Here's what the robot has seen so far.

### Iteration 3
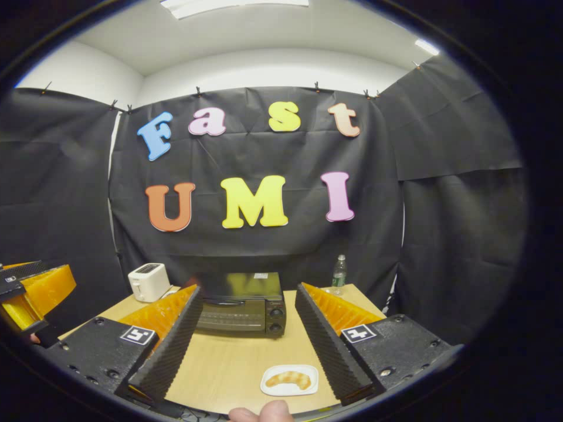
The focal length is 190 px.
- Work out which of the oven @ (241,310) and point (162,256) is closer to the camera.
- The oven @ (241,310).
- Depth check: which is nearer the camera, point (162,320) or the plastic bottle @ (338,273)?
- Point (162,320).
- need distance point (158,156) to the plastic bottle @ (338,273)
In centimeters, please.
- 119.4 cm.

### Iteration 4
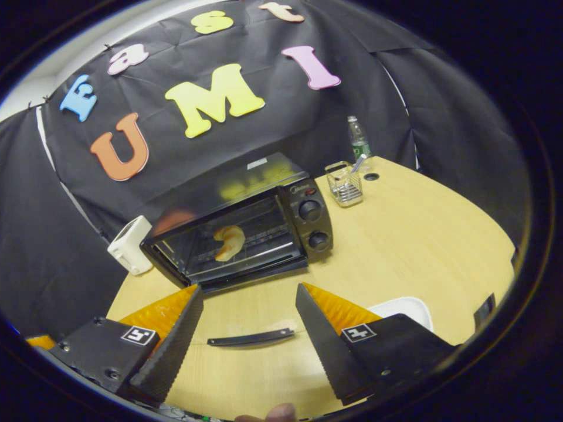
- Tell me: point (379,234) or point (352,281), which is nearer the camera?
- Point (352,281).
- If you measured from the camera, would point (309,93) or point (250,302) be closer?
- Point (250,302).
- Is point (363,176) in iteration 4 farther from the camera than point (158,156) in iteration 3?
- No.
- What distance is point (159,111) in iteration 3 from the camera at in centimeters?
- 86.8 cm.
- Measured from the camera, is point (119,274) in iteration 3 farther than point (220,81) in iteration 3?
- No.
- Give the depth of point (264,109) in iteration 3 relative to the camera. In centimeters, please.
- 99.8 cm.
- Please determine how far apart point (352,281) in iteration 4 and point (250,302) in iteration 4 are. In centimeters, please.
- 19.6 cm.
